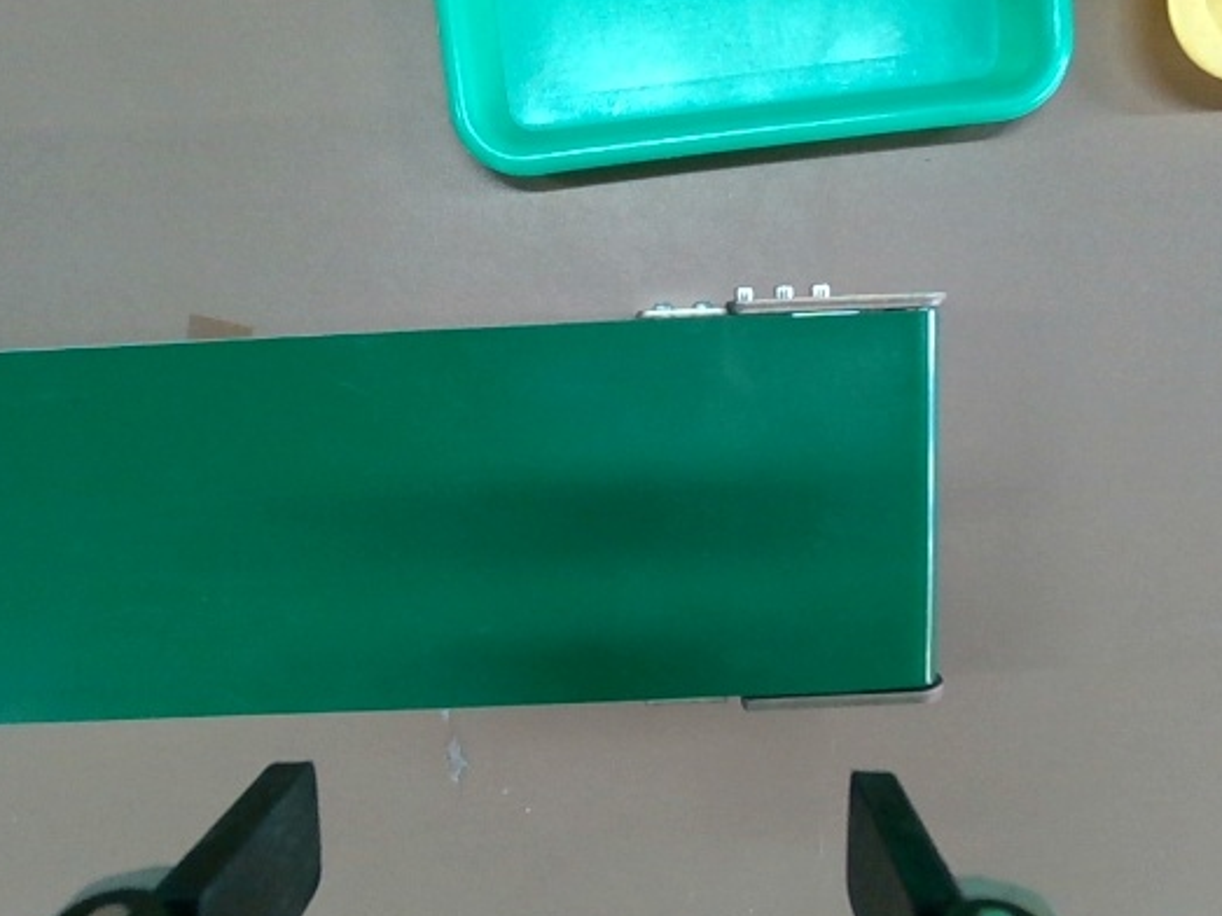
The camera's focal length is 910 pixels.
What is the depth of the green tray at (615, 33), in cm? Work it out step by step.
Physical size ≈ 25.3 cm
Opposite edges: (442, 37), (1071, 37)
Size in pixels = 1071 - 442 = 629 px
Depth = focal length · physical size / size in pixels = 910 · 25.3 / 629 = 36.6 cm
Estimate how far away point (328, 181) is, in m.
0.395
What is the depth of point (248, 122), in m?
0.391
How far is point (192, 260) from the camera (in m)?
0.401
